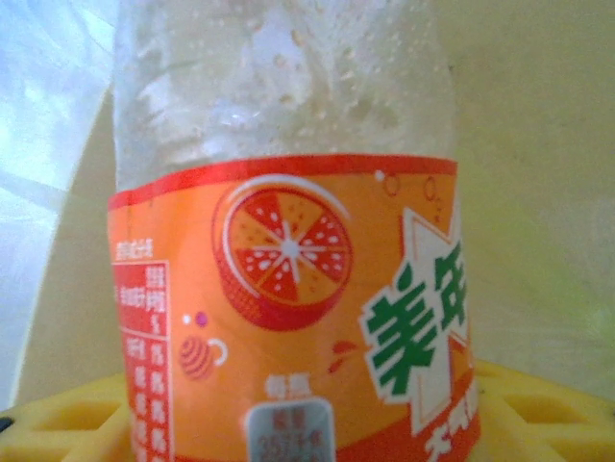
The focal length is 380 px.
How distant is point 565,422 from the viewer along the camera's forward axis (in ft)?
0.204

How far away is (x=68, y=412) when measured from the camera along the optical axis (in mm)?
66

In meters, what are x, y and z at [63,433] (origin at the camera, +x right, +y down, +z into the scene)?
(-0.037, 0.032, 0.059)

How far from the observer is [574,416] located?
6.2 cm

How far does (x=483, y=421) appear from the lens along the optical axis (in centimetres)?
6.1

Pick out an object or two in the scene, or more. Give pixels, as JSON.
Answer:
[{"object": "orange fruit label", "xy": [288, 318]}]

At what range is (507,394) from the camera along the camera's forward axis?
0.226 feet

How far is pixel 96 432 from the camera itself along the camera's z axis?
0.194 ft

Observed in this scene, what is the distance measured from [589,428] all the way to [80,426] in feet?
0.281

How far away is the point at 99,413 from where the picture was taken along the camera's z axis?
0.069 meters

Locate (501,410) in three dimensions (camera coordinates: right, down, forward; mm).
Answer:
(33, 30, 63)

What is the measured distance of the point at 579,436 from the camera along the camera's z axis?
0.057 meters

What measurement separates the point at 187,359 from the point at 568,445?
0.188 ft
